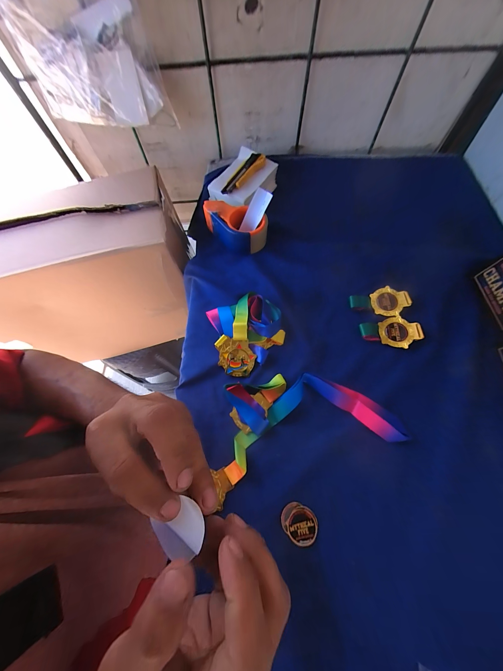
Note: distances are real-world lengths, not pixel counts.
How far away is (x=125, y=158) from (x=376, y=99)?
0.667 m

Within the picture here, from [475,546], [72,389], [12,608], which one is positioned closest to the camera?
[12,608]

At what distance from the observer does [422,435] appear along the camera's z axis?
35.1 centimetres

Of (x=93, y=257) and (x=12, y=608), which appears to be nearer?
(x=12, y=608)

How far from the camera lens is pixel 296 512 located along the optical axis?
331 millimetres

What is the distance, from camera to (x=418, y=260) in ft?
1.575

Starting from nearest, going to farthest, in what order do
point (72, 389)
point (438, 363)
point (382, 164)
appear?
point (72, 389), point (438, 363), point (382, 164)

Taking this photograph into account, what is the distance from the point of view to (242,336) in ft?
1.383

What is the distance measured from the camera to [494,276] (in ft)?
1.373

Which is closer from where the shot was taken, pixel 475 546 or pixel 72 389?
pixel 72 389

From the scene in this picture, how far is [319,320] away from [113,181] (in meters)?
0.597

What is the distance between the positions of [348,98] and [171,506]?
2.656 feet

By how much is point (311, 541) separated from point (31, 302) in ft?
2.358

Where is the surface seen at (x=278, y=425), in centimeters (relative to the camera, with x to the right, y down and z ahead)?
(4.4, 14.8, 38.1)

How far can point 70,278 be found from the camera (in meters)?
0.500

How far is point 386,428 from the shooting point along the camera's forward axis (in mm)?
361

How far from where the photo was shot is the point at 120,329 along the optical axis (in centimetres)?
68.9

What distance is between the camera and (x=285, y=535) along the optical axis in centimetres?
32.2

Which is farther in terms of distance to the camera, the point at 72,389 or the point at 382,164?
the point at 382,164

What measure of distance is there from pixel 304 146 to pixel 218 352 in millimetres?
623

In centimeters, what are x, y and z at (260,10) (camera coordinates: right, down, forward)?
(1.7, -60.1, 42.9)

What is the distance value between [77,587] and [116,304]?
0.550 metres

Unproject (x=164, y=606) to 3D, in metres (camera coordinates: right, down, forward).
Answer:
(-0.043, 0.134, 0.115)
